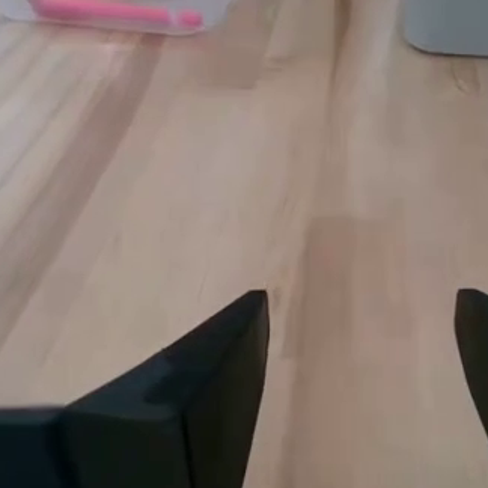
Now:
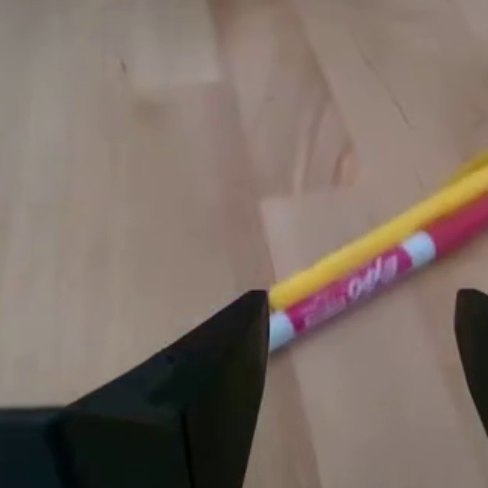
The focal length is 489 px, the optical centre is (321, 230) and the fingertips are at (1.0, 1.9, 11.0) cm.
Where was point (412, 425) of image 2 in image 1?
out of view
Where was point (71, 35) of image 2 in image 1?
[433, 131]
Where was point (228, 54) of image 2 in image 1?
out of view
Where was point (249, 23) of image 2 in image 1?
out of view
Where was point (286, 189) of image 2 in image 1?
out of view
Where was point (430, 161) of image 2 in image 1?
out of view
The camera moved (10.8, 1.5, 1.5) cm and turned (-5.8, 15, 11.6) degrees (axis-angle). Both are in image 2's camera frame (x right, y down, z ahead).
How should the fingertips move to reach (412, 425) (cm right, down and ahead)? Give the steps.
Same point in image 1: out of view, so can't triangulate
Depth by eye ≈ 14.7 cm
Right of the camera = (x - centre x) * depth / focal length = (412 - 321) * 14.7 / 489 = 2.7 cm
Down from the camera = (y - centre y) * depth / focal length = (425 - 230) * 14.7 / 489 = 5.9 cm
From the fingertips = (right, down, depth) - fingertips = (2.7, 5.9, 14.7) - (1.0, 1.9, 11.0) = (1.7, 4.0, 3.7) cm
Between the fingers? no
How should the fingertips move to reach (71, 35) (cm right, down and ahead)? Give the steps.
Same point in image 1: (433, 131)
Lens distortion: small
Corrected for the turn = (433, 131) rotated by (5.8, -15, -11.6) degrees = (278, 73)
Disparity in x = 278 - 71 = 207 px
Pixels from centre = 278 - 321 = -43 px
Depth = (focal length * move right - pixels from centre * move ahead) / disparity = (489 * 10.8 - (-43) * 1.5) / 207 = (5281.2 - (-64.5)) / 207 = 5345.7 / 207 = 25.8 cm
Right of the camera ≈ -13.4 cm
Down from the camera ≈ -10.4 cm
From the fingertips = (right, down, depth) - fingertips = (-13.4, -10.4, 25.8) - (1.0, 1.9, 11.0) = (-14.4, -12.3, 14.8) cm
Between the fingers? no
